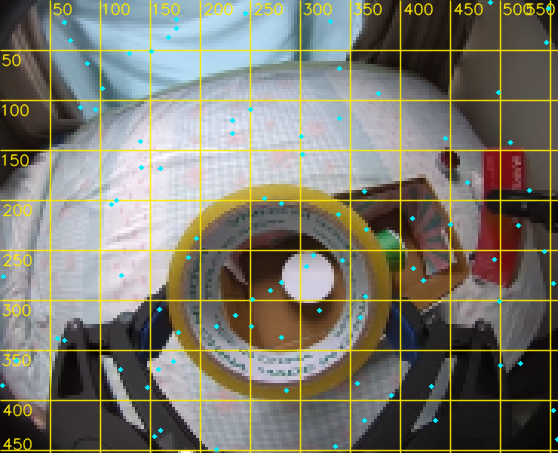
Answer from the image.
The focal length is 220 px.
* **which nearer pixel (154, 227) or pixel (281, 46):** Pixel (154, 227)
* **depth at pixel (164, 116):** 47.8cm
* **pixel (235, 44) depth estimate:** 64.1cm
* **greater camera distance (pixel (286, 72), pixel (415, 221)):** Pixel (286, 72)
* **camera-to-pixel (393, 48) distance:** 54.8cm
